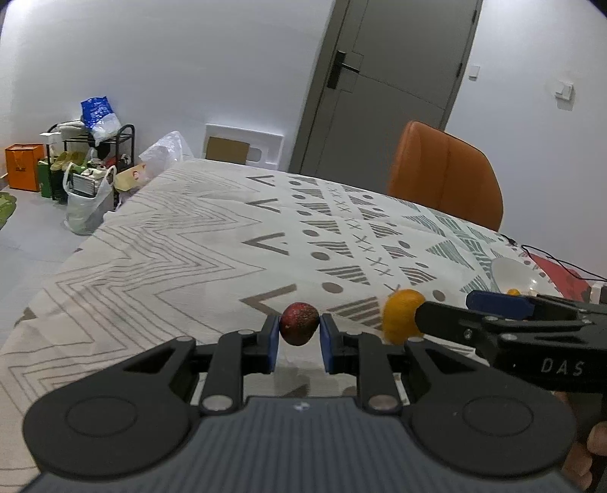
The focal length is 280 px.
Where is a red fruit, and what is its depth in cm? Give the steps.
Location: (300, 319)
Opposite edges: (288, 343), (308, 303)
Span in pixels = sqrt((308 - 288)^2 + (343 - 303)^2) = 45 px
Physical span ≈ 2.3 cm
Depth = focal length * physical span / span in pixels = 280 * 2.3 / 45 = 14.3 cm
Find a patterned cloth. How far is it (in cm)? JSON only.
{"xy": [213, 248], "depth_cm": 24.3}
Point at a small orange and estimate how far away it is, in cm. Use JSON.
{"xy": [399, 325], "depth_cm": 19.3}
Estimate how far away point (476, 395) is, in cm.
5.4
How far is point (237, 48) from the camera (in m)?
1.207
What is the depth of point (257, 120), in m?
1.458
